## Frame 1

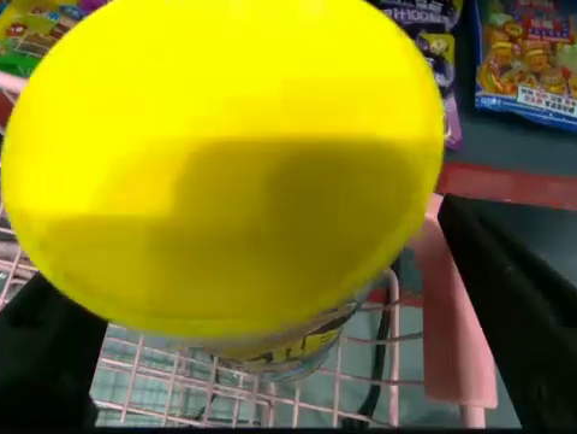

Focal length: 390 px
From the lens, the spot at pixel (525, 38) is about 0.487m away.
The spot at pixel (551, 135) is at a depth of 0.477m.
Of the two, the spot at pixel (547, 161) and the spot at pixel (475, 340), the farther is the spot at pixel (547, 161).
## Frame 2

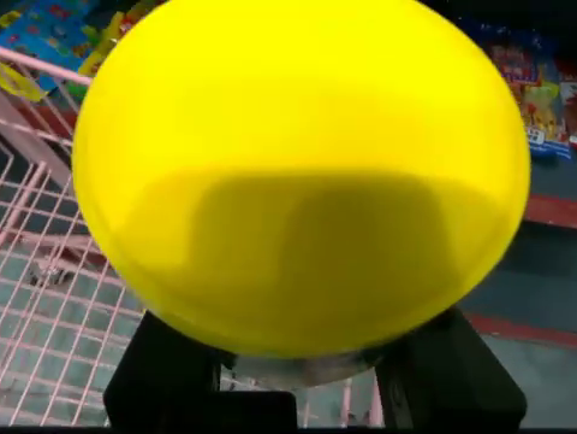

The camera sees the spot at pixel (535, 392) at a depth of 0.930m.
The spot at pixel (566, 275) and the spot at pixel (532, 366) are 0.227m apart.
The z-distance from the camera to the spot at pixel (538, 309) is 0.928m.
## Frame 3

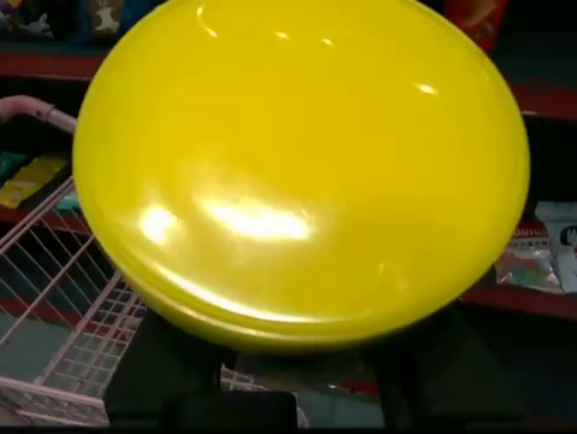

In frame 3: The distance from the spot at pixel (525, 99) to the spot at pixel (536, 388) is 0.872m.
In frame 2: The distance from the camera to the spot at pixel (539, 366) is 0.951m.
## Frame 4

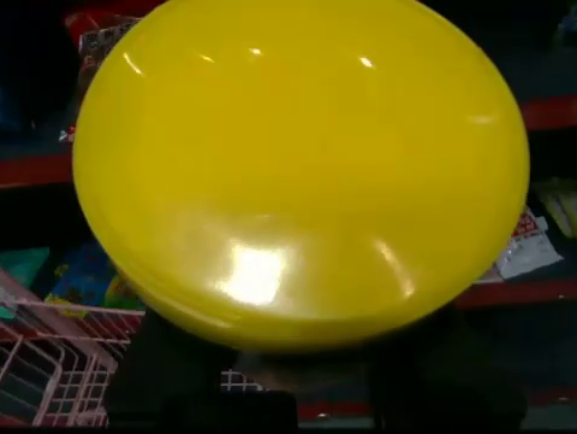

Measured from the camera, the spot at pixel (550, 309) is 1.222m away.
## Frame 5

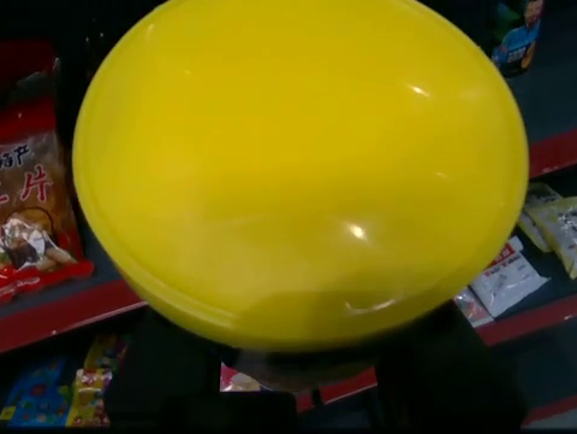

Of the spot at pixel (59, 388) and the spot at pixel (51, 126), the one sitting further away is the spot at pixel (59, 388).
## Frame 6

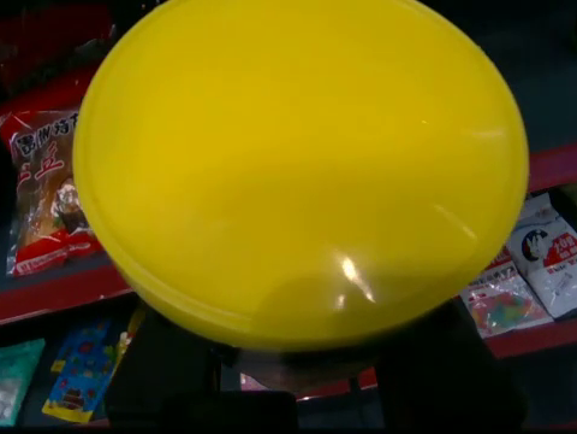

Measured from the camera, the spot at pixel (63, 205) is 0.468m away.
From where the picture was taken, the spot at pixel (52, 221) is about 0.470m away.
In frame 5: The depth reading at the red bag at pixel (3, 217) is 0.454m.
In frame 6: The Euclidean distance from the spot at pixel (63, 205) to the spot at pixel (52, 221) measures 0.025m.
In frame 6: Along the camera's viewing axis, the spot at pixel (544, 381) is 1.009m out.
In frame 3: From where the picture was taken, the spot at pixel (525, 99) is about 0.580m away.
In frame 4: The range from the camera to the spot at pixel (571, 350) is 1.152m.
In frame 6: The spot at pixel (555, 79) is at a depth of 0.513m.
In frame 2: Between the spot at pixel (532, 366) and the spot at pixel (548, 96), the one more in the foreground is the spot at pixel (548, 96).
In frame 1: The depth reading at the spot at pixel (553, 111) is 0.459m.
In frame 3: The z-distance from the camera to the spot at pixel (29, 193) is 1.014m.
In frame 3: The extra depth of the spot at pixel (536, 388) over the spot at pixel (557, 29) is 0.290m.
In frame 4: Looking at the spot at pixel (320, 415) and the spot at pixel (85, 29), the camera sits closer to the spot at pixel (85, 29).
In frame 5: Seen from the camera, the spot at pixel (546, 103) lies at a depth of 0.525m.
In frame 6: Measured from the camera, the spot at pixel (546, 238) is 0.776m away.
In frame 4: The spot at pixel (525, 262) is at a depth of 0.857m.
